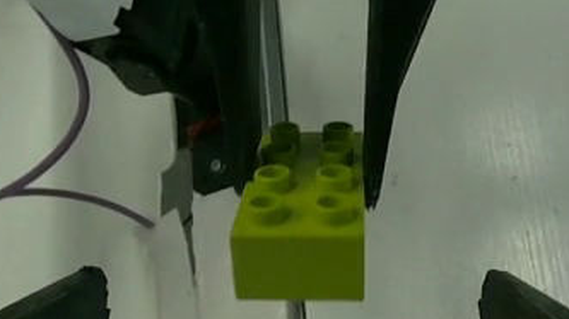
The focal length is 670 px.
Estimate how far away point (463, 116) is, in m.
0.45
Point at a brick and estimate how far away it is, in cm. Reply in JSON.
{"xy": [303, 214], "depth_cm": 16.3}
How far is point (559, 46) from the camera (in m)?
0.42
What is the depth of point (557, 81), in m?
0.41
